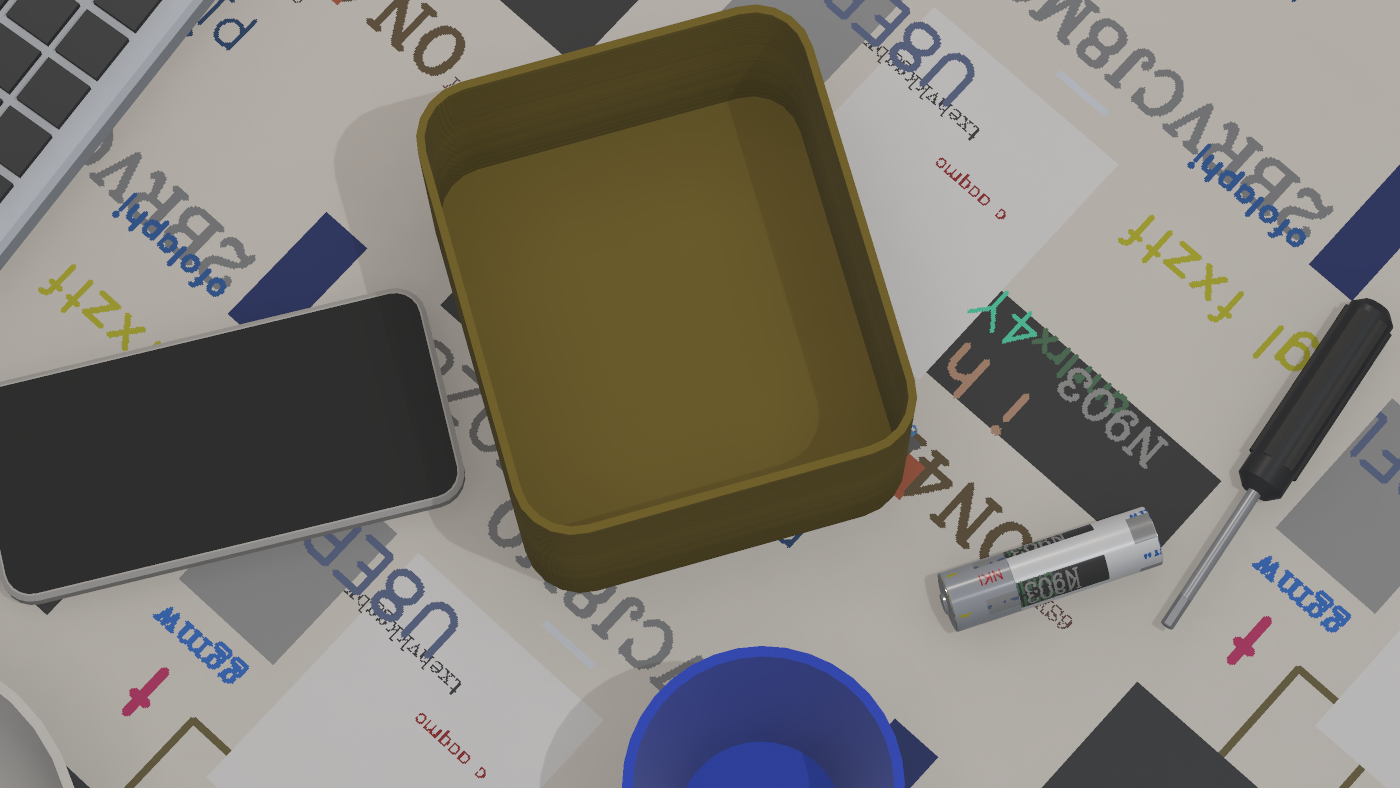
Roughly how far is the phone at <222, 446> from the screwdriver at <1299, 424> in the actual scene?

around 1.1 feet

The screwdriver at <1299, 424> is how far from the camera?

around 4.4 feet

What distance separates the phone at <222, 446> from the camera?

around 4.4 feet

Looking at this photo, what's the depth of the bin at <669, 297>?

around 4.5 feet

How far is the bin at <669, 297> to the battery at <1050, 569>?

around 0.5 feet

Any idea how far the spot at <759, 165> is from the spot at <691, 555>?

around 0.4 feet

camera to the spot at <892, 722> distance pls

around 4.4 feet

